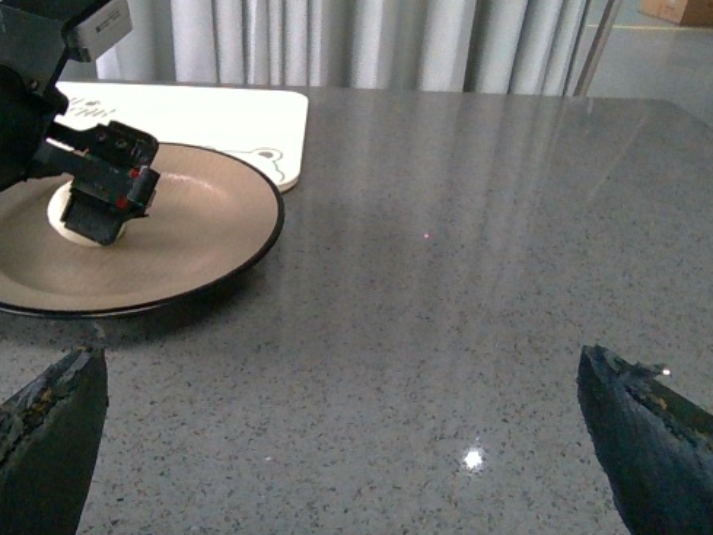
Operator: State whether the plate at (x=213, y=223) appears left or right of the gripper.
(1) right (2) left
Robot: 2
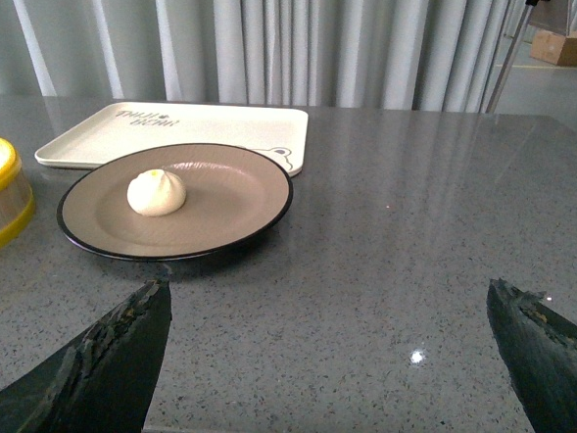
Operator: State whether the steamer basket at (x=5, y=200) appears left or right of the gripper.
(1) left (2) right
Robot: 1
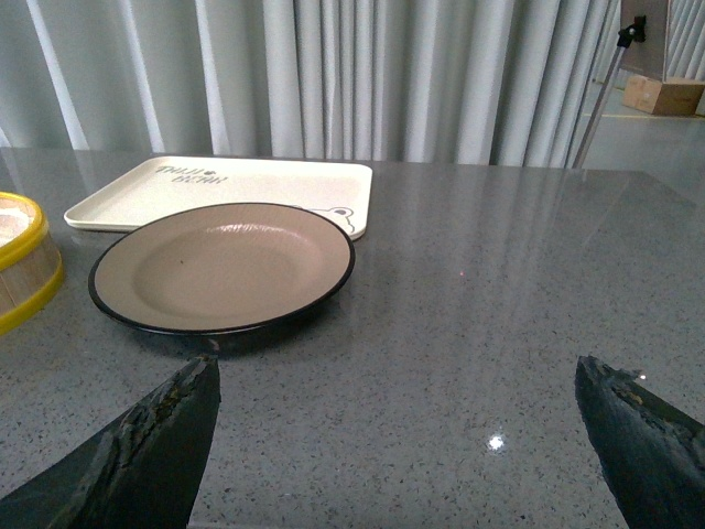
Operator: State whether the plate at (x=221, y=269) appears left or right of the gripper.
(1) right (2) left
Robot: 2
